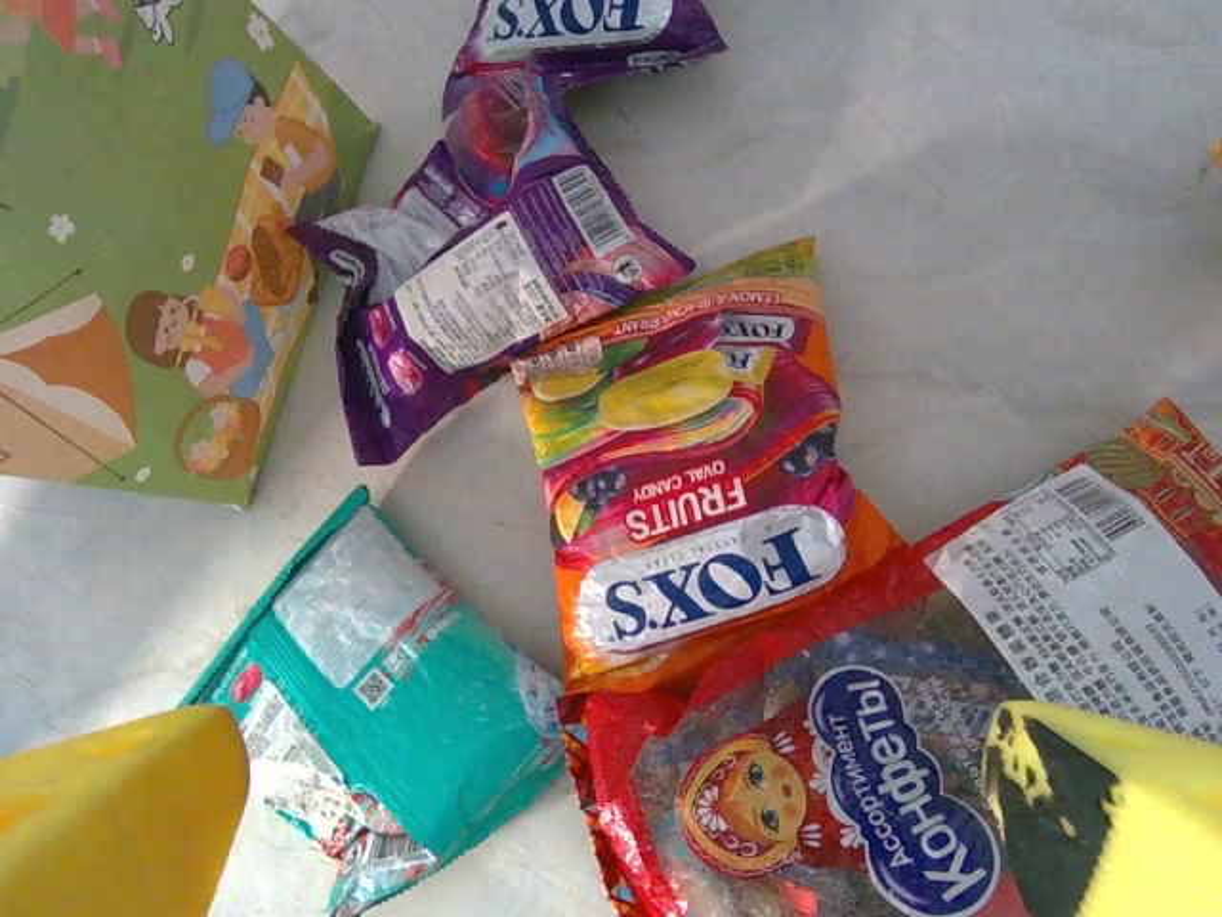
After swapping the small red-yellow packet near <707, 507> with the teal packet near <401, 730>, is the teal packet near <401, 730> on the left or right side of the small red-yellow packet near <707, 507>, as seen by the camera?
Right.
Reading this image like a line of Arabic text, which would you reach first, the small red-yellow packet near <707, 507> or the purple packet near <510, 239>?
The small red-yellow packet.
